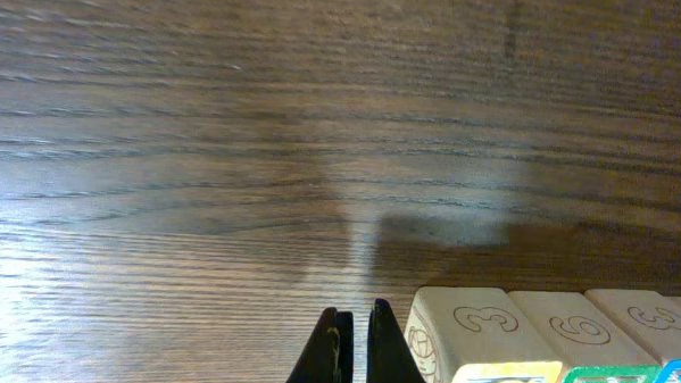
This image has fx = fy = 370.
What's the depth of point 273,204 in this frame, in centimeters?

9.5 cm.

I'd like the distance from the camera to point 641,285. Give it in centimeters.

12.7 cm.

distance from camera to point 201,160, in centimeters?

8.9 cm.

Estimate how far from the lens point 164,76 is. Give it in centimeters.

8.0 cm.

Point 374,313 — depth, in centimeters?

8.6 cm.

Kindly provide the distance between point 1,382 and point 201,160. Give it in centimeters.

9.0 cm.

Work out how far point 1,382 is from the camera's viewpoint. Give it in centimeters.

10.5 cm.

